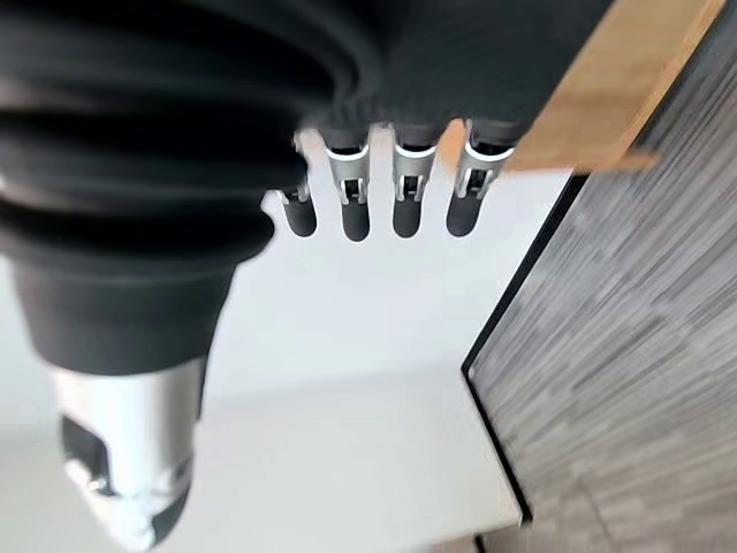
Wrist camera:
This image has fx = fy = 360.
1. Along the viewing direction, how far away is the spot at (x=515, y=419)?
Roughly 113.2 cm from the viewpoint.
2. I need to know if the spot at (x=173, y=361) is closer than 5.3 cm to the camera. (yes/no)
No
3. Give me the direct distance from the spot at (x=559, y=130) to the spot at (x=515, y=419).
It's about 91.8 cm.
4. Tell which is farther away: the spot at (x=559, y=130) or the spot at (x=402, y=357).
the spot at (x=402, y=357)
5. Need the farther of the spot at (x=354, y=153) and the spot at (x=356, y=491) from the camera.
The spot at (x=356, y=491), by depth.
6. The spot at (x=519, y=237) — depth?
Maybe 84.2 cm.
7. Let me check the distance from the spot at (x=356, y=491) to the spot at (x=402, y=357).
About 41.7 cm apart.
